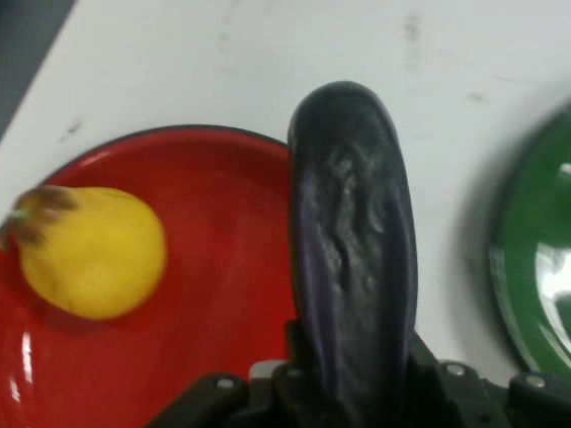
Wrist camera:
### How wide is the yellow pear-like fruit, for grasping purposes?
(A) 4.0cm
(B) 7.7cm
B

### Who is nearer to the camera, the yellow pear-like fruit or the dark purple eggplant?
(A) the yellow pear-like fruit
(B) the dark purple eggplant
B

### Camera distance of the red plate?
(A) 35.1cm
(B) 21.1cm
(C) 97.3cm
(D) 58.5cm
A

